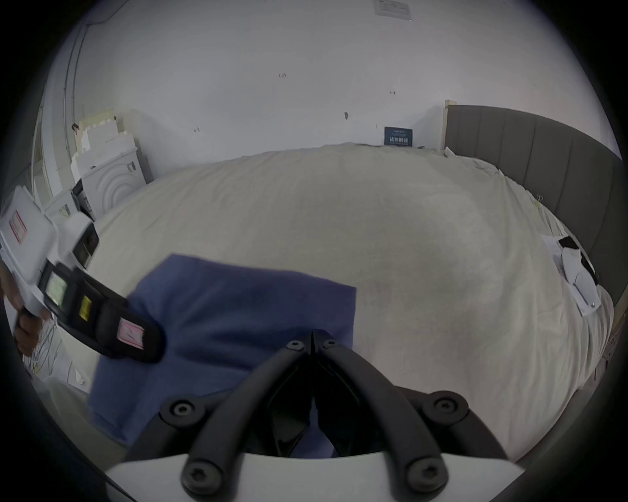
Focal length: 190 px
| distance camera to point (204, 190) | 18 inches |
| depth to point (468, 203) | 11 inches |
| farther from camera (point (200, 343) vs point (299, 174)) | point (299, 174) |
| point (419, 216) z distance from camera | 10 inches |
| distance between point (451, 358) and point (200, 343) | 8 inches |
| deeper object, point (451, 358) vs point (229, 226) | point (229, 226) |
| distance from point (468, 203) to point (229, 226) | 18 inches |
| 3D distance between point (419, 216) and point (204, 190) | 21 inches |
